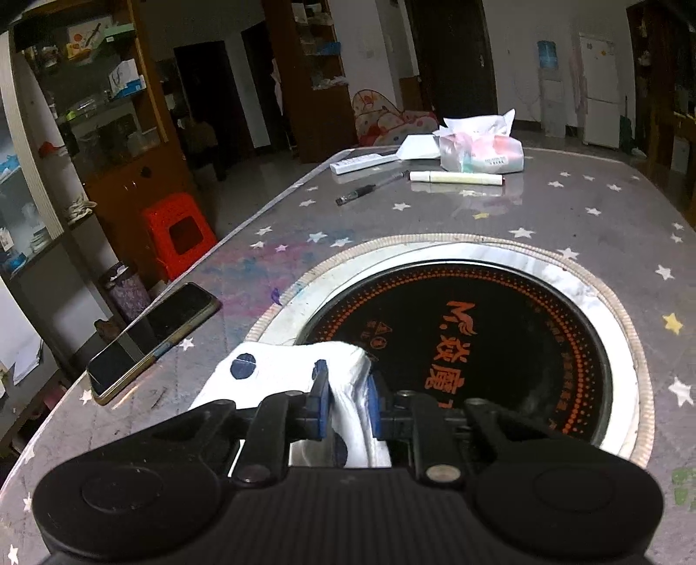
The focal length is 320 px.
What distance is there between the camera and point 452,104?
357.6cm

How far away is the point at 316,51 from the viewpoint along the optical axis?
281.4 centimetres

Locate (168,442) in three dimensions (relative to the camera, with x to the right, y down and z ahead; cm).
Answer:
(-3.9, 3.1, 5.8)

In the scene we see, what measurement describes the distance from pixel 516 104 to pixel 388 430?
459.4 centimetres

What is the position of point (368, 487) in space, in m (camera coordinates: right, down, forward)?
(0.004, 0.034, 0.052)

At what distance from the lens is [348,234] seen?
372 millimetres

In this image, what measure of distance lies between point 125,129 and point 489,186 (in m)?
2.240

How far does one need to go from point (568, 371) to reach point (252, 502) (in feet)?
0.682

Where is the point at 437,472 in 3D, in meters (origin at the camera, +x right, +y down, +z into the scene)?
(0.017, 0.033, 0.054)

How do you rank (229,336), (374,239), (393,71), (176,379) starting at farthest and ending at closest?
(393,71) > (374,239) > (229,336) > (176,379)

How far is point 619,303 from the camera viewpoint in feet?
0.658

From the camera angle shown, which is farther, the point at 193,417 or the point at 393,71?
the point at 393,71

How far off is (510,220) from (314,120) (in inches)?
133.95

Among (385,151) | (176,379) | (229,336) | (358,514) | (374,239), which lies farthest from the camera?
(385,151)

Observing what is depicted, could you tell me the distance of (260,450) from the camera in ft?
0.216

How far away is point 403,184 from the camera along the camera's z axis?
1.520ft

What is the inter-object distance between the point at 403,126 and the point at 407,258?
3062 millimetres

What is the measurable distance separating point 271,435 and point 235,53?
514.7 centimetres

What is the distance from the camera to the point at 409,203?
0.407m

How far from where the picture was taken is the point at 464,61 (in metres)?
3.148

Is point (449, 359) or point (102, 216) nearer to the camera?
point (449, 359)

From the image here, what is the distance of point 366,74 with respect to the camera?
3139 millimetres

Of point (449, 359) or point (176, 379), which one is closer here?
point (449, 359)
